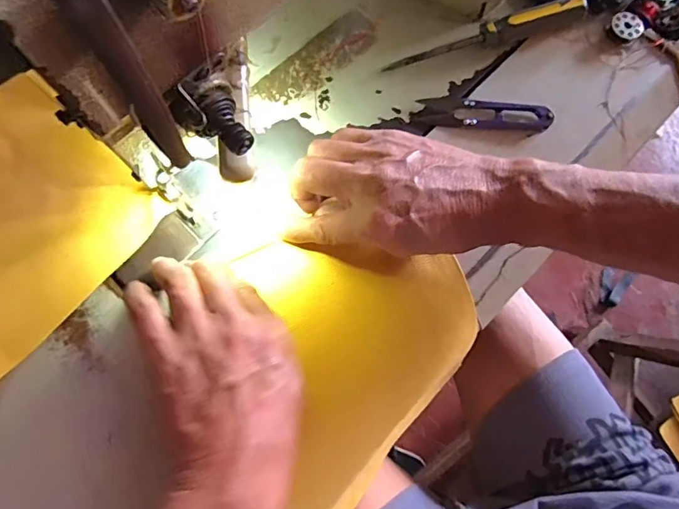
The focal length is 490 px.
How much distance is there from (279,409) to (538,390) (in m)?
0.311

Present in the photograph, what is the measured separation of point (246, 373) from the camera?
0.251m

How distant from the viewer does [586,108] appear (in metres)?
0.368

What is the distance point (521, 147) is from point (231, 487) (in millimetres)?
296

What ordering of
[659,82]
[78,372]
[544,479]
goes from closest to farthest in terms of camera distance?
[78,372], [659,82], [544,479]

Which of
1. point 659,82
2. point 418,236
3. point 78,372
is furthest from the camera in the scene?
point 659,82

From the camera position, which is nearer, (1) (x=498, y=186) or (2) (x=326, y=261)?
(1) (x=498, y=186)

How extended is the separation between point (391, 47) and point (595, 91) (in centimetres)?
16.5

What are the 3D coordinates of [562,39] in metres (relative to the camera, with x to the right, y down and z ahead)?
(0.182, -0.175, 0.382)

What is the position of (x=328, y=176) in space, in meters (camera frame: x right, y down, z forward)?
(-0.006, -0.046, 0.286)

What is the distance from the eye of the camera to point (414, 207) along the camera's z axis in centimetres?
27.4

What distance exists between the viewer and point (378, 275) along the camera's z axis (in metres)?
0.328

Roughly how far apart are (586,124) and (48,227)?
1.305 feet

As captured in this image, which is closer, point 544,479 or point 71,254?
point 71,254

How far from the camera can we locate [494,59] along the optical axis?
0.376 metres

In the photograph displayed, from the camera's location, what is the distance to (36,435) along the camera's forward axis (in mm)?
307

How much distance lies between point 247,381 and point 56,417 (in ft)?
0.474

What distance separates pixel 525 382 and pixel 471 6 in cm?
34.5

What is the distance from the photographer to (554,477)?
44.8 centimetres

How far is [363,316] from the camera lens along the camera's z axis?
1.057 feet

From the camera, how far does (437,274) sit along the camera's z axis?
0.327 m

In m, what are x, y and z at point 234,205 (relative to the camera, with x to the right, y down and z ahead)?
(-0.073, -0.035, 0.347)

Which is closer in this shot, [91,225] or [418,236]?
[418,236]
